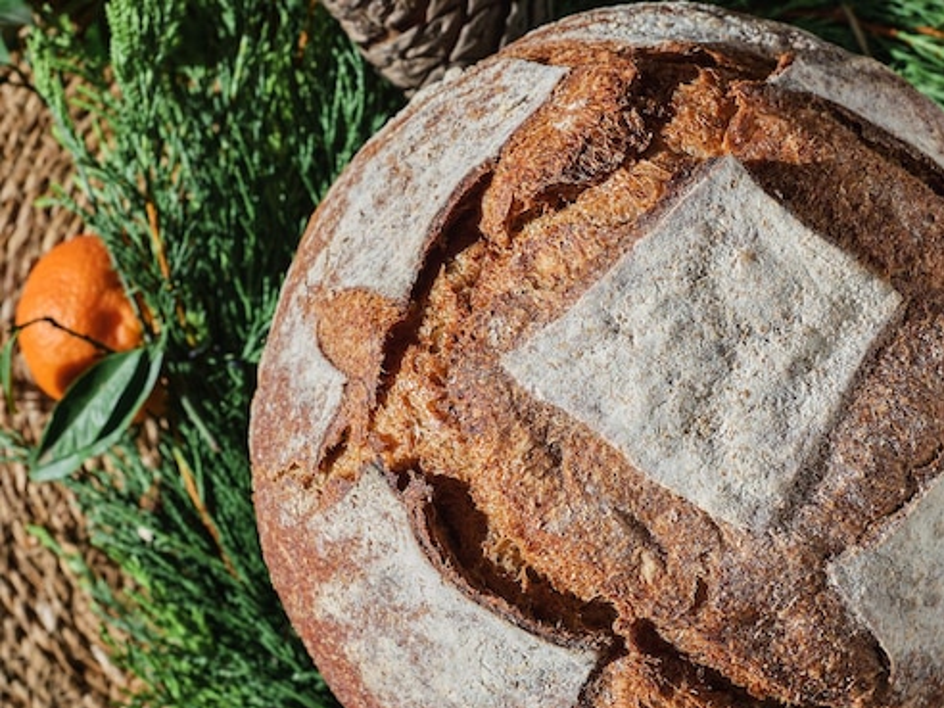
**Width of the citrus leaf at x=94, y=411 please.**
2.2cm

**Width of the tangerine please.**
5.5cm

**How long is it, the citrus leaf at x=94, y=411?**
5.7cm

